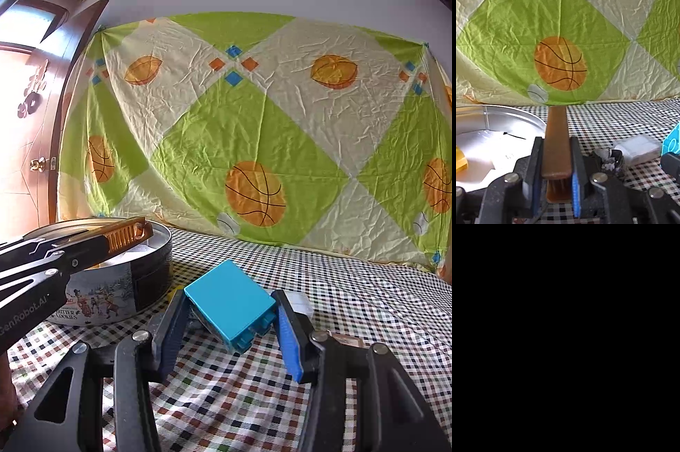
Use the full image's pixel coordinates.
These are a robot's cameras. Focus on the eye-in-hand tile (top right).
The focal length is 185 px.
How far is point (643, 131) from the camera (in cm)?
37.9
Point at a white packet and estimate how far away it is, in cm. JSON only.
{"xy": [639, 146], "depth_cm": 27.7}
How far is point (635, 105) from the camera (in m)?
0.568
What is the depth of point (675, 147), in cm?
12.3
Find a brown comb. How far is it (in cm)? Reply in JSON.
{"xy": [557, 140], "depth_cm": 11.6}
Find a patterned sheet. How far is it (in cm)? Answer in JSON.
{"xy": [530, 10], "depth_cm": 46.6}
